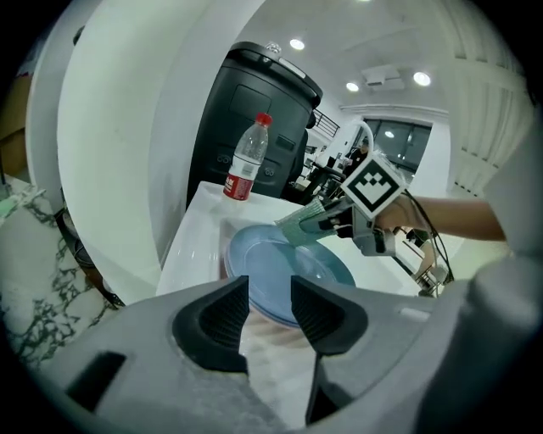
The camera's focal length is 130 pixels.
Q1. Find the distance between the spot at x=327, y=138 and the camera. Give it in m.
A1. about 5.784 metres

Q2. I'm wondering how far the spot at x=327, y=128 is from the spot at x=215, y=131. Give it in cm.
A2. about 713.2 centimetres

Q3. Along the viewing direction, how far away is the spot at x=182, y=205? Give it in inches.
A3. about 13.2 inches

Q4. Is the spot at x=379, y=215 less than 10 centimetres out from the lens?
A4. no

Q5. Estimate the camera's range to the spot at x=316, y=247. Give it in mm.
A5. about 301 millimetres

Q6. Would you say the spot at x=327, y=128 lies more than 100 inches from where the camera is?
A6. yes

